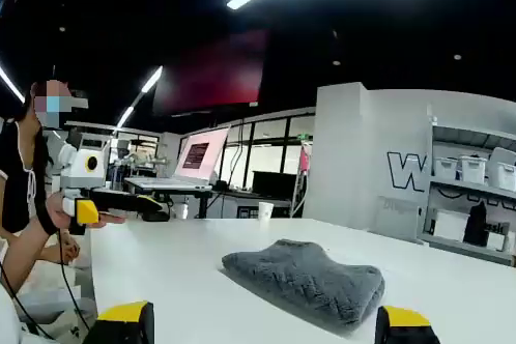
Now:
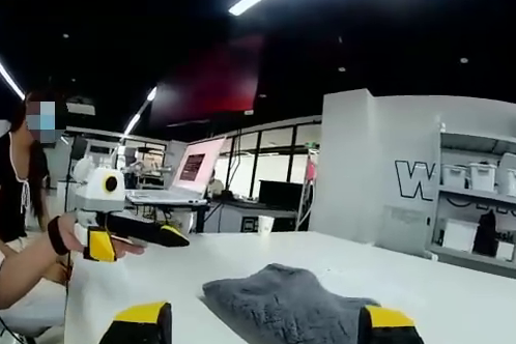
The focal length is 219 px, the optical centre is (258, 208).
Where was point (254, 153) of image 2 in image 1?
[247, 145]
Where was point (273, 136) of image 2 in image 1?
[266, 127]
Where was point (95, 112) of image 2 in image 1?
[88, 105]
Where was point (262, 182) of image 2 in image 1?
[256, 173]
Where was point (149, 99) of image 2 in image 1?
[144, 92]
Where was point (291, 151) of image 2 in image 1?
[285, 143]
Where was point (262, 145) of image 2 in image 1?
[256, 136]
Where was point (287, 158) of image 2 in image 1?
[280, 149]
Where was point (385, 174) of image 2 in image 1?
[378, 165]
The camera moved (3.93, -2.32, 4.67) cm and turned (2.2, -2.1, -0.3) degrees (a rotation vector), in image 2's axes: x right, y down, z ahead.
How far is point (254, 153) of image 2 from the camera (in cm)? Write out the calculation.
Same point in image 1: (247, 145)
Lens distortion: small
Without the rotation = (247, 145) rotated by (-2.2, 2.1, 0.3) degrees = (255, 154)
Shift in x = 255 − 254 = 1 px, too small to triangulate
Estimated depth ≈ 492.1 cm
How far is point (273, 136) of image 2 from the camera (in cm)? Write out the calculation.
Same point in image 1: (266, 127)
Lens distortion: small
Without the rotation = (266, 127) rotated by (-2.2, 2.1, 0.3) degrees = (274, 136)
Shift in x = 274 − 273 = 1 px, too small to triangulate
Estimated depth ≈ 454.9 cm
